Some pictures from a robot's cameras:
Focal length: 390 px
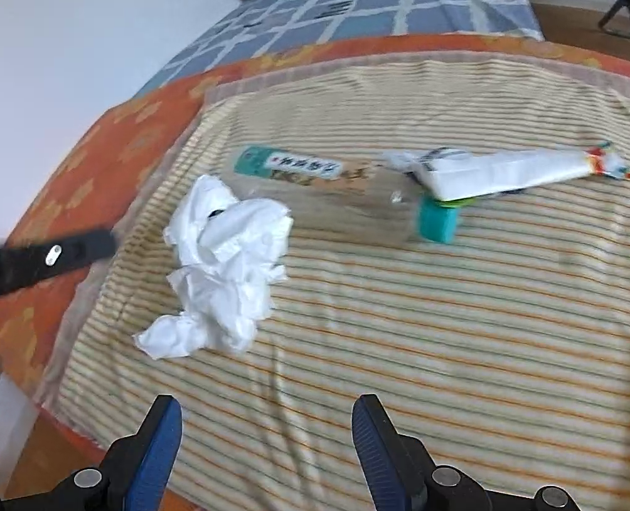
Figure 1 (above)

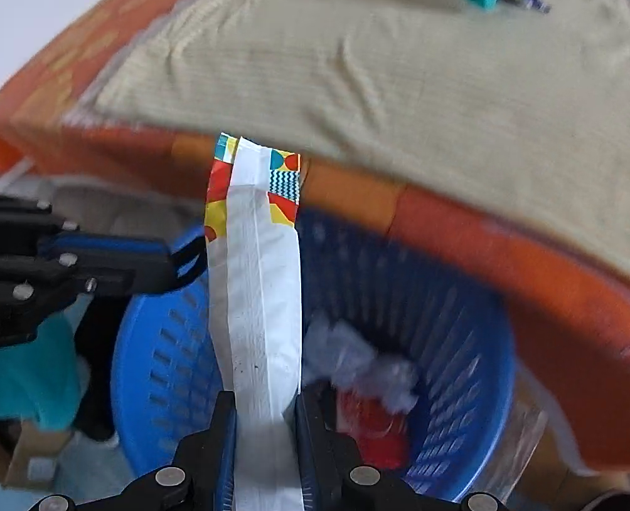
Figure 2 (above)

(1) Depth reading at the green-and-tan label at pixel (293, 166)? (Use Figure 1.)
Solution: About 27.4 centimetres
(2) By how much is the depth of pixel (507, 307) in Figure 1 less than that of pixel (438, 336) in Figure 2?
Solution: 8.6 centimetres
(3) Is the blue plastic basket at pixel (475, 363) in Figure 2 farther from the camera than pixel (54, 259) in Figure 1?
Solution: Yep
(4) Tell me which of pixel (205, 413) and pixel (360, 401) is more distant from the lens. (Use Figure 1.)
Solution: Pixel (205, 413)
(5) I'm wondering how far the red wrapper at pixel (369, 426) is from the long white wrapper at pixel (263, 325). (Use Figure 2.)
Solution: About 28.7 centimetres
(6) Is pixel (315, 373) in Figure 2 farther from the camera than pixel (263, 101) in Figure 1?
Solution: Nope
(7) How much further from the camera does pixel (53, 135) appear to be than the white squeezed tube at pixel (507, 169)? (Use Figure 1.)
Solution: About 53.2 centimetres
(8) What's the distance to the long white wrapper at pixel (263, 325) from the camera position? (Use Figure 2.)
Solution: About 11.8 centimetres
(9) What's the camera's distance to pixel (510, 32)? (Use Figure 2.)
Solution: About 24.6 centimetres
